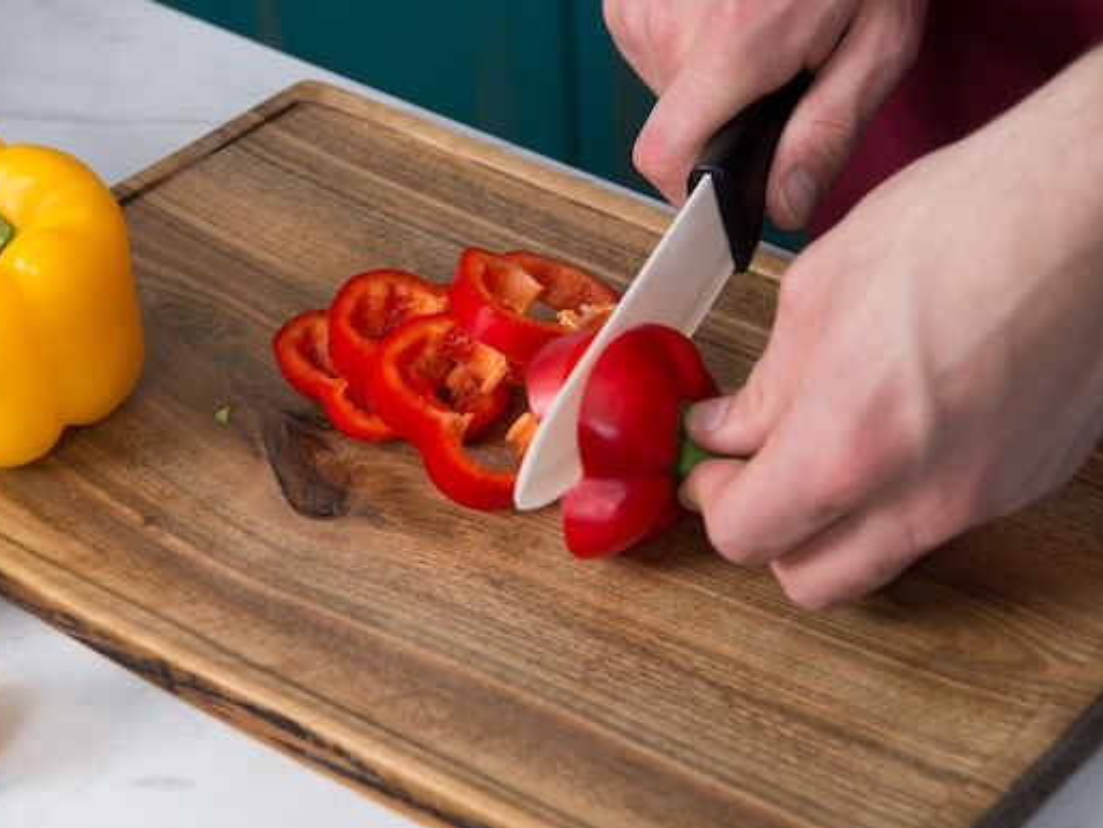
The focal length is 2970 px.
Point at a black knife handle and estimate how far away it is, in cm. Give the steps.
Position in the image: (747, 164)
Edge pixels: (734, 269), (803, 72)
Apparent size = √((803 - 734)² + (269 - 72)²) = 209 px
Actual size ≈ 5.9 cm
Distance = focal length · actual size / apparent size = 2970 · 5.9 / 209 = 83.8 cm
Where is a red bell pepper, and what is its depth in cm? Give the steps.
Position in the image: (628, 435)
Edge pixels: (609, 553), (646, 325)
Apparent size = √((646 - 609)² + (553 - 325)²) = 231 px
Actual size ≈ 6.4 cm
Distance = focal length · actual size / apparent size = 2970 · 6.4 / 231 = 82.3 cm
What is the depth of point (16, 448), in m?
0.878
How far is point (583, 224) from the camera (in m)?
0.980
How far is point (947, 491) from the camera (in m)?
0.753
